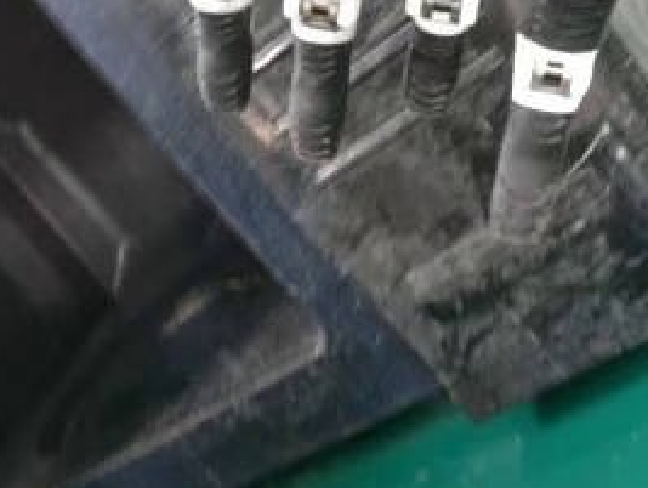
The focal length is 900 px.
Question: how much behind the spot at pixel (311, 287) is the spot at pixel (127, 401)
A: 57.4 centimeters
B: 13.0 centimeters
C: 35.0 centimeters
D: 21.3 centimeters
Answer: B: 13.0 centimeters

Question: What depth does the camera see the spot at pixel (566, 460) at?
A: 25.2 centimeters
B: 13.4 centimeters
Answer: A: 25.2 centimeters

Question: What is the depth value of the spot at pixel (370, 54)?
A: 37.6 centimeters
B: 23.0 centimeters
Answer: B: 23.0 centimeters

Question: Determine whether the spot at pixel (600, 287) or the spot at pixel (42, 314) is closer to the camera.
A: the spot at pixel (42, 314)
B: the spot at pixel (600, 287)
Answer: B: the spot at pixel (600, 287)

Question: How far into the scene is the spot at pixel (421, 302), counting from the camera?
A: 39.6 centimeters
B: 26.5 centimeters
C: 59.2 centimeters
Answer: B: 26.5 centimeters

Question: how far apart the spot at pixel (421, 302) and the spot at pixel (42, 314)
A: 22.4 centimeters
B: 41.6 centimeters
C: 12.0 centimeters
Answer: B: 41.6 centimeters

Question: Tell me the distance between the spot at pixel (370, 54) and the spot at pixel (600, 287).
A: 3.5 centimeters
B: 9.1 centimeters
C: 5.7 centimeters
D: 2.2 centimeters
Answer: B: 9.1 centimeters

